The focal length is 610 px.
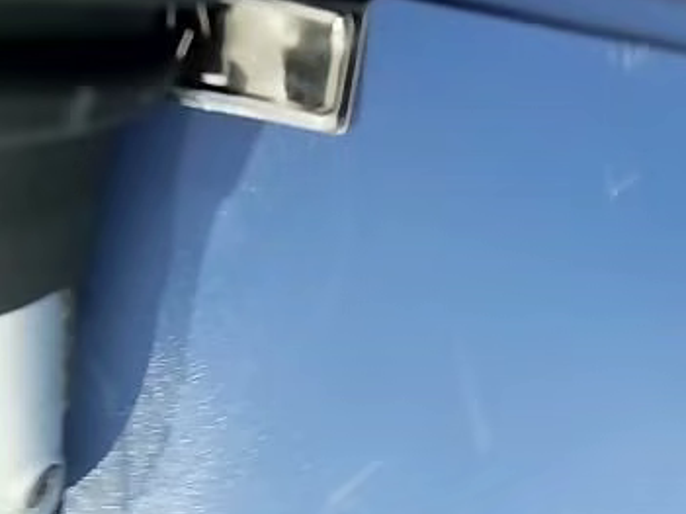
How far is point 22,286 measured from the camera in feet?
0.23

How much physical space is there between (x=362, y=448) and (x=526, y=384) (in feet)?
0.09

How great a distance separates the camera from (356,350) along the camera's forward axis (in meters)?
0.09

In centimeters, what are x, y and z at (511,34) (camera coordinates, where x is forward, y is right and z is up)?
(7.9, 2.1, 2.8)

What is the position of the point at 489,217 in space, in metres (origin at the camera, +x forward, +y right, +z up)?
(0.086, 0.020, 0.005)

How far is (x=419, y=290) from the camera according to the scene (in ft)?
0.29

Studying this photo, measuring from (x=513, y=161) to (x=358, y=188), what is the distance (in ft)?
0.07

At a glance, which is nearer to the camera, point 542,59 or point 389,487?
point 542,59

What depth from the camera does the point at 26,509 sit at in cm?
9.4

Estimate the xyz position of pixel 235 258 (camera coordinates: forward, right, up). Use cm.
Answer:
(8.7, -1.5, 0.0)

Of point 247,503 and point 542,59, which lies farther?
point 247,503

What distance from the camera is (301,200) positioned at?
0.08m

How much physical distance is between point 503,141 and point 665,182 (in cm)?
2.2

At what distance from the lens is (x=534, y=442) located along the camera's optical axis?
0.10 meters

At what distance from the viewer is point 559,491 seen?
0.327 ft

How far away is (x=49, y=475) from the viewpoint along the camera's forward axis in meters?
0.10

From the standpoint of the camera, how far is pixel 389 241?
0.284 ft
